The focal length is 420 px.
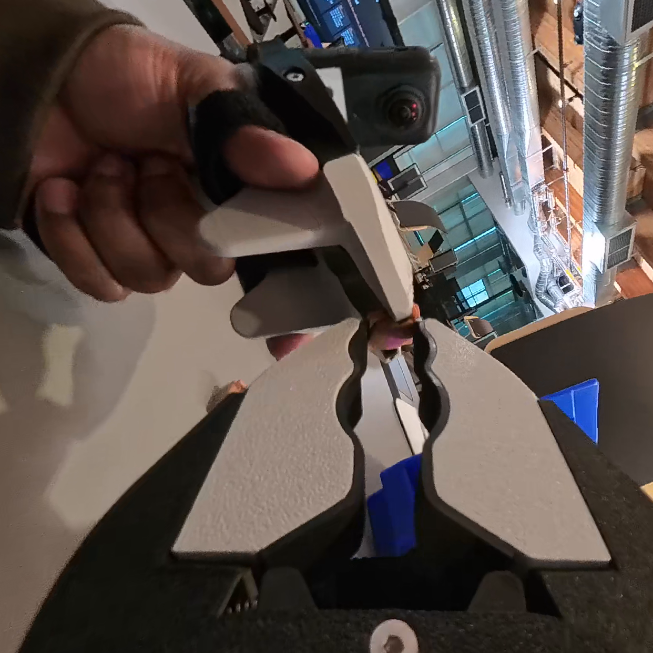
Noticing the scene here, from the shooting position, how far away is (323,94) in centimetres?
15.1

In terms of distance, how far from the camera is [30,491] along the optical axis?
16.0 centimetres

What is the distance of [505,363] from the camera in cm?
67.8

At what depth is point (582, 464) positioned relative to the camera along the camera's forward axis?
0.234 feet

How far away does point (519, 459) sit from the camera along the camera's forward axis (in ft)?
0.241

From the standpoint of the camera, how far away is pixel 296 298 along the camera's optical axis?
0.589 feet

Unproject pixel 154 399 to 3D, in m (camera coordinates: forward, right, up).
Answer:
(0.229, -0.084, -0.038)

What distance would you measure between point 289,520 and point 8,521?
12.8cm

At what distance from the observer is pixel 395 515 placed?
33.5cm

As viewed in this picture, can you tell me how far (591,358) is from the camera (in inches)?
25.45

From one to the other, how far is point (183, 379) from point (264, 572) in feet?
0.673

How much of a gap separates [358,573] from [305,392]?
0.293 meters

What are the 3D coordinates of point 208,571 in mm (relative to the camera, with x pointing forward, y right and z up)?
(62, -16, -35)

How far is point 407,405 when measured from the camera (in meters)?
0.680

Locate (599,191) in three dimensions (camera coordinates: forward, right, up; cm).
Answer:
(367.7, 256.7, 125.9)
